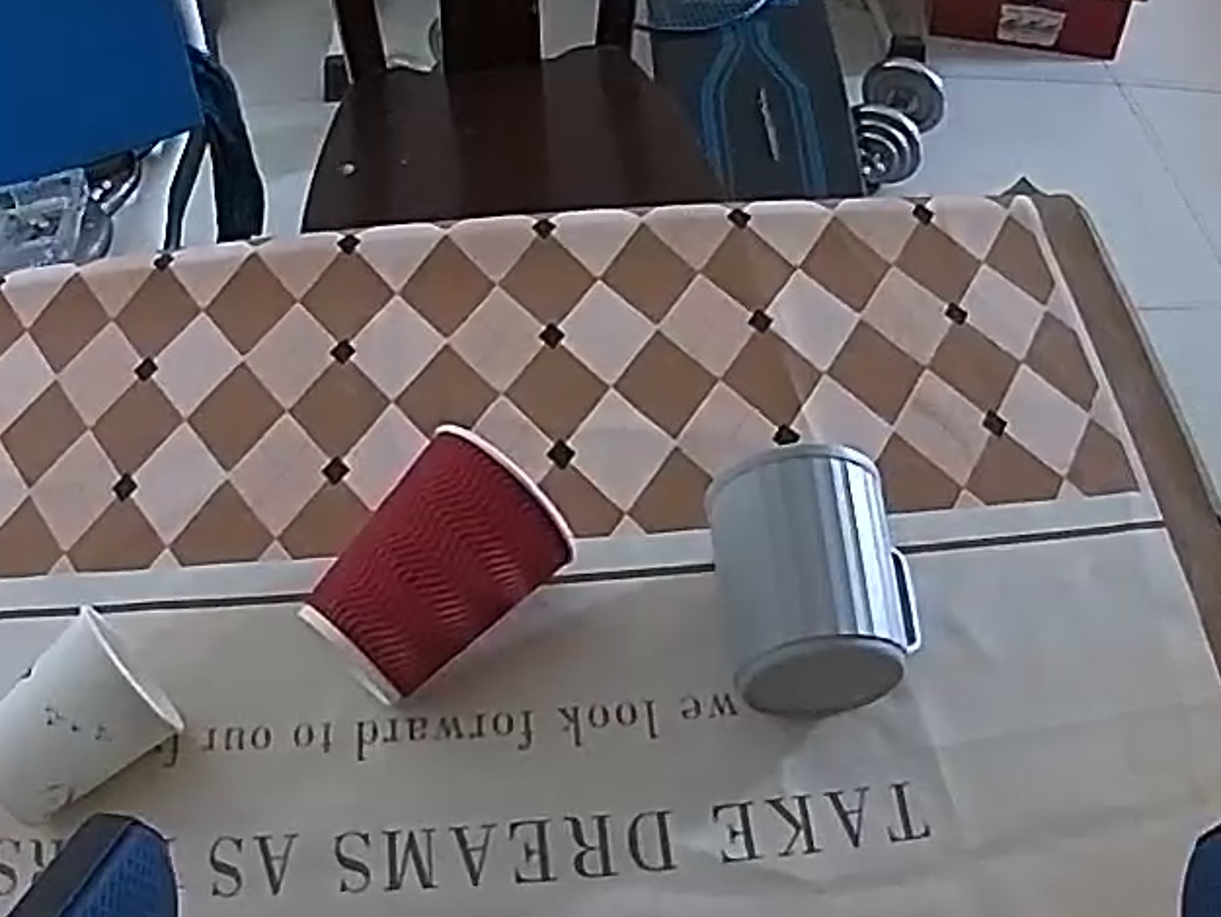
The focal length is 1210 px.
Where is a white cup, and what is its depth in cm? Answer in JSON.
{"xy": [86, 709], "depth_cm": 48.1}
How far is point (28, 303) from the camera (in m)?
0.698
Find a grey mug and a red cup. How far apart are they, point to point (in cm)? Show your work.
Grey mug: at (802, 541), depth ≈ 52.9 cm
Red cup: at (455, 541), depth ≈ 53.0 cm
Gap across the image ≈ 15.4 cm
Depth gap = 53.0 - 52.9 = 0.1 cm
Total distance = √(gap across the image² + depth gap²) = √(15.4² + 0.1²) = 15.4 cm
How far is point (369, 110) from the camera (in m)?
1.352
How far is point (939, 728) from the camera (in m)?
0.565
